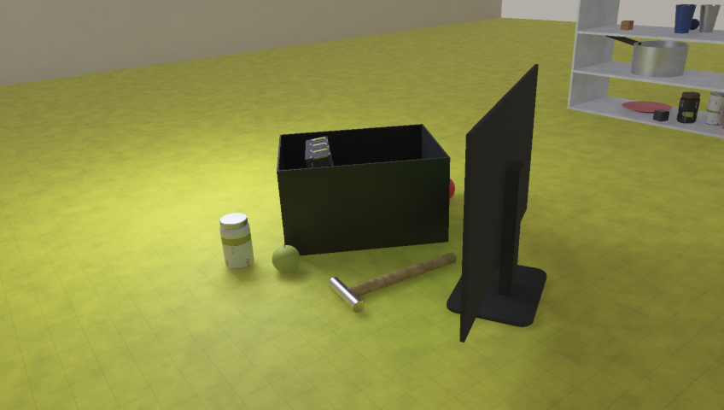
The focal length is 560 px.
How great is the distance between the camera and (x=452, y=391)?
0.900 m

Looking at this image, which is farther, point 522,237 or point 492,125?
point 522,237

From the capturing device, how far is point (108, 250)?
4.641 ft

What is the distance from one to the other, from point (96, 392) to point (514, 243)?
0.791 meters

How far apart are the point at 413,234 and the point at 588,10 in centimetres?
158.8

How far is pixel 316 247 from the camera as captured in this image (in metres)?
1.340

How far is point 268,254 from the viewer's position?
53.35 inches

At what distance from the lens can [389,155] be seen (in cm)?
158.2

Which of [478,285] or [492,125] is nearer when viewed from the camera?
[492,125]

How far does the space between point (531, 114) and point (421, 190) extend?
11.78 inches

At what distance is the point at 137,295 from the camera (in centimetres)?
121.3

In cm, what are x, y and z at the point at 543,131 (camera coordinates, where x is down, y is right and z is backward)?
(-28.7, 71.4, -218.9)

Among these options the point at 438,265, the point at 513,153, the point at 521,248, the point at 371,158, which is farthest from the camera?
the point at 371,158

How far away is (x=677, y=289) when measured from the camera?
3.732ft

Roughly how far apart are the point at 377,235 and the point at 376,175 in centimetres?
15.4

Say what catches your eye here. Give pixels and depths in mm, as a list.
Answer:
- monitor (498,215): 1024 mm
- jar (236,241): 1263 mm
- hammer (385,280): 1183 mm

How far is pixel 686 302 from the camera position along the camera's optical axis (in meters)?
1.095

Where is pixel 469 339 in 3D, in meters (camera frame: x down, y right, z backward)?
(0.247, 0.197, -1.020)
